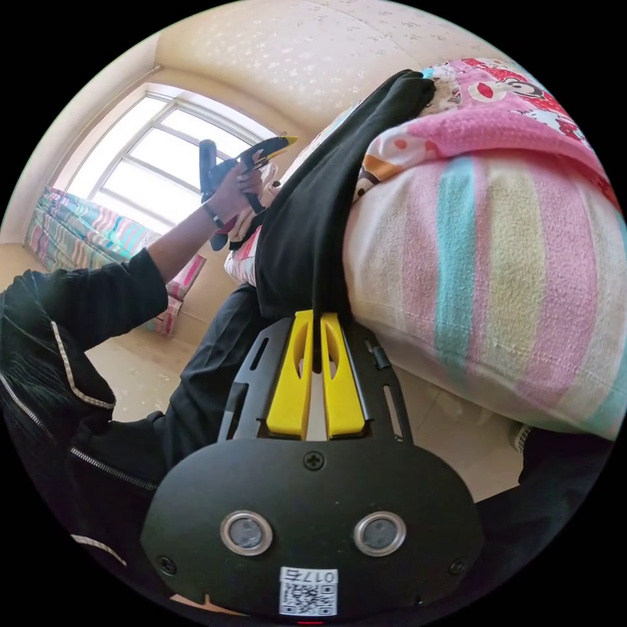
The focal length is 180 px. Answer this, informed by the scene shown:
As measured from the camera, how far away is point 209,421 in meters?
0.274

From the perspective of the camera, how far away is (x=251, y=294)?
18.60 inches

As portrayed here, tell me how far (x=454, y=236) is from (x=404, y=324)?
0.210 feet

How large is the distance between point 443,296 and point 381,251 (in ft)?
0.163

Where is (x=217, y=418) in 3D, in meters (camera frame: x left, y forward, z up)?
(0.177, 0.282, -0.183)

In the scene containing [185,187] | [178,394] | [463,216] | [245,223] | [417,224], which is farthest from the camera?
[185,187]

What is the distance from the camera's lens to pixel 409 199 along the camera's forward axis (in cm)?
9.2

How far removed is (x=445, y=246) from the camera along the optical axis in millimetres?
75

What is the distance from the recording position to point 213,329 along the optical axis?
0.427 m

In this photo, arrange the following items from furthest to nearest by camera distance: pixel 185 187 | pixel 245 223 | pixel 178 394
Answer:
pixel 185 187 > pixel 245 223 > pixel 178 394

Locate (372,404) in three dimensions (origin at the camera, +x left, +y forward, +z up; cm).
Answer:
(-2.3, 6.5, -3.4)

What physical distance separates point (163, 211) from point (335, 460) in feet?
6.816

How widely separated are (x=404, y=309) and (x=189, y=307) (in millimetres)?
1682

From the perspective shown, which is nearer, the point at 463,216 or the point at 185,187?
the point at 463,216

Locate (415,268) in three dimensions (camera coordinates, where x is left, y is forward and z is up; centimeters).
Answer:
(-5.8, 9.3, 2.9)

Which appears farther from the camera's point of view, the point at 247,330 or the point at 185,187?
the point at 185,187

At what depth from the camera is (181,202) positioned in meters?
1.243

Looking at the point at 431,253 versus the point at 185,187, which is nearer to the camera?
the point at 431,253

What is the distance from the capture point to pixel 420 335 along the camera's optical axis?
106mm

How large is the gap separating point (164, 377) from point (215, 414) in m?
1.086

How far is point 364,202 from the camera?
0.126m

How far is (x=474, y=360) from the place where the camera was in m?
0.077

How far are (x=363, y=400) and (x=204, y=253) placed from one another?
168.7 centimetres
